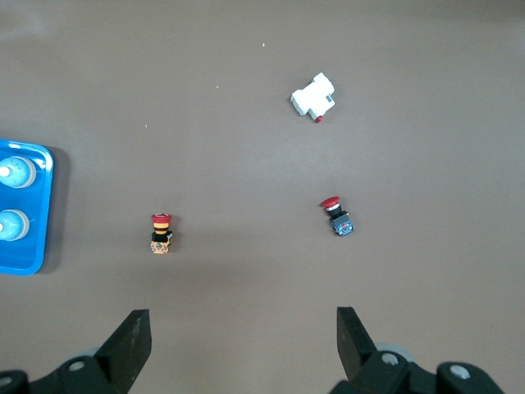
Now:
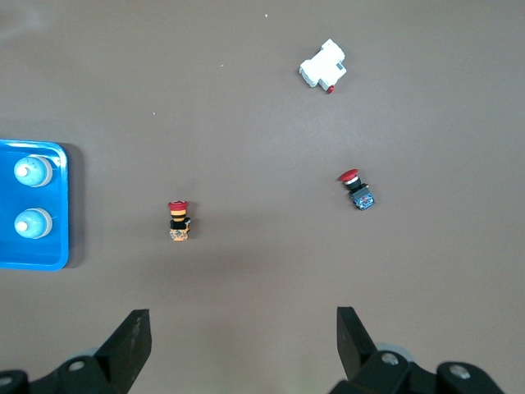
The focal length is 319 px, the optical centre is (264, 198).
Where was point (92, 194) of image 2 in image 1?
[75, 200]
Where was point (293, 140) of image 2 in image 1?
[279, 164]
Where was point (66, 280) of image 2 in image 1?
[37, 286]
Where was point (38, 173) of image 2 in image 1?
[20, 174]
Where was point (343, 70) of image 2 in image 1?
[332, 102]
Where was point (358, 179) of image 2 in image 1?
[339, 206]
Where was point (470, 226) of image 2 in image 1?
[441, 259]
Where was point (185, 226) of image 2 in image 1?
[167, 240]
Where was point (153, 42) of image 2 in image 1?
[152, 58]
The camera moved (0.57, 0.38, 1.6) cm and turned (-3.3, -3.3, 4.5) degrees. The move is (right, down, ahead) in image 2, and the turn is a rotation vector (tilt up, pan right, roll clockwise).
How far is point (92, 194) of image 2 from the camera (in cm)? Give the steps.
In image 1: (75, 200)
Lens distortion: small
Without the rotation = (75, 200) rotated by (3.3, 3.3, -4.5) degrees = (99, 196)
Parallax in x = 99 − 92 = 7 px, too small to triangulate
Depth by eye ≈ 66.3 cm
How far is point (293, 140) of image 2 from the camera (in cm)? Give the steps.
In image 1: (279, 164)
Lens distortion: small
Without the rotation = (279, 164) rotated by (3.3, 3.3, -4.5) degrees = (294, 143)
Parallax in y = 143 − 140 = 3 px, too small to triangulate
Depth by eye ≈ 64.0 cm
